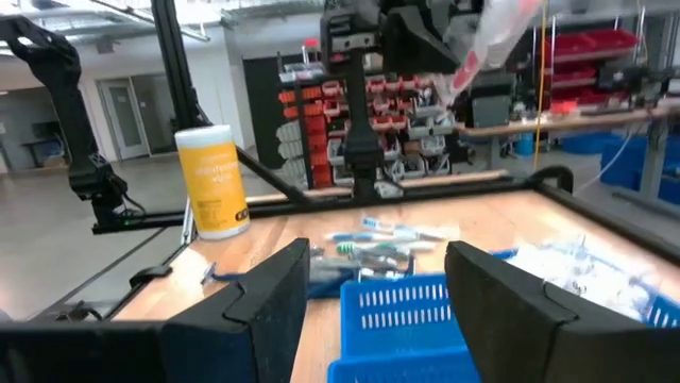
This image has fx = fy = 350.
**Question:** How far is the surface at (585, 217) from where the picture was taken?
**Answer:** 57.8 cm

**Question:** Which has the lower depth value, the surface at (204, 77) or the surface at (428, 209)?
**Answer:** The surface at (428, 209)

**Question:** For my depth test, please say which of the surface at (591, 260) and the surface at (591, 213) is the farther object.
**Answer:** The surface at (591, 213)

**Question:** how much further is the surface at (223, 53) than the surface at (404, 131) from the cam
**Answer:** 266.6 cm

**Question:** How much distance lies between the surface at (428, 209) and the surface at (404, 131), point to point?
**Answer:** 176.7 cm

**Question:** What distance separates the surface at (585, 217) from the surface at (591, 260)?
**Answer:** 28.6 cm

